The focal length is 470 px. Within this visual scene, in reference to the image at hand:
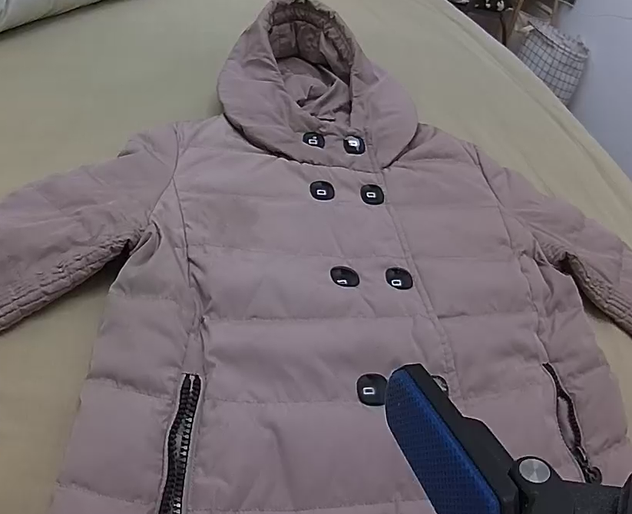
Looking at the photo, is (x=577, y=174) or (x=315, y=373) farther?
(x=577, y=174)

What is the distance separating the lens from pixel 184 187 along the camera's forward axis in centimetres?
48.2

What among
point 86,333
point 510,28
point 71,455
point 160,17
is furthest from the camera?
point 510,28

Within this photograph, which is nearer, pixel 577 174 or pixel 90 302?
pixel 90 302

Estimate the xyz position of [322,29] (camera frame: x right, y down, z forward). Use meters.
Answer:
(0.026, -0.360, 0.695)

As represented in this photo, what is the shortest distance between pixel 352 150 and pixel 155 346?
335 mm

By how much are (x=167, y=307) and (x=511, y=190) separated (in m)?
0.435

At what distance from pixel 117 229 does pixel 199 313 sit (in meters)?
0.126

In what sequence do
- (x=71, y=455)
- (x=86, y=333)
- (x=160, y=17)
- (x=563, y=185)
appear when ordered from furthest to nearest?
1. (x=160, y=17)
2. (x=563, y=185)
3. (x=86, y=333)
4. (x=71, y=455)

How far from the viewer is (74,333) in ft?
1.200

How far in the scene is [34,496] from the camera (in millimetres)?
265

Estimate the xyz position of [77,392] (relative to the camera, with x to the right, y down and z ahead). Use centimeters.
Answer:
(-18.4, 11.2, 32.9)

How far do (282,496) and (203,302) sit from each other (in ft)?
0.577

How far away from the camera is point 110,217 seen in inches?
17.08

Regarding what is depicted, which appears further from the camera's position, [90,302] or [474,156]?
[474,156]

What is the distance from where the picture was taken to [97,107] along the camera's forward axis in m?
0.621

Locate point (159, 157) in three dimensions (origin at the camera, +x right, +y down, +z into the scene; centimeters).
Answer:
(-18.1, -11.7, 52.0)

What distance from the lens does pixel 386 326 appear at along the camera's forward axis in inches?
16.02

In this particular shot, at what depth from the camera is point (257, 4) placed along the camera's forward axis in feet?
3.262

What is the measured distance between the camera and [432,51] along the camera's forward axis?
37.11 inches

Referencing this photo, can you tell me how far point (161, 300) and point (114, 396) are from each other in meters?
0.092

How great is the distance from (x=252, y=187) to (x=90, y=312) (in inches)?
8.26

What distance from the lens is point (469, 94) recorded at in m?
0.820
